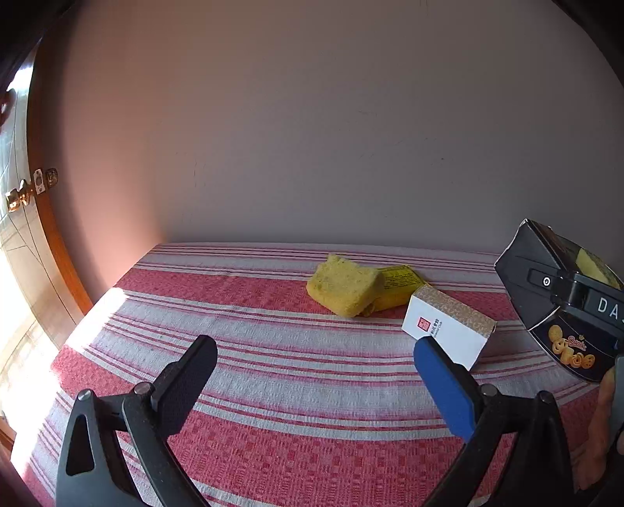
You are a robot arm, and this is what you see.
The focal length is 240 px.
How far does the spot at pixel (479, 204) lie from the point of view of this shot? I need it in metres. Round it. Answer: Approximately 0.29 metres.
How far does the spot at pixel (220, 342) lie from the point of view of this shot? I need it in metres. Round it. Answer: Approximately 0.20 metres.
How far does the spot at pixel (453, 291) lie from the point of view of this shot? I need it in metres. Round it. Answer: Approximately 0.25 metres.
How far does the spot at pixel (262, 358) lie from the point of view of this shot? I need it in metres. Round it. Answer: Approximately 0.19 metres.
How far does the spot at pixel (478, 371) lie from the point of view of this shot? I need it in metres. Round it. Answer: Approximately 0.16 metres.
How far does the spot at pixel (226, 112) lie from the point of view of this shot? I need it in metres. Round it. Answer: Approximately 0.28 metres.
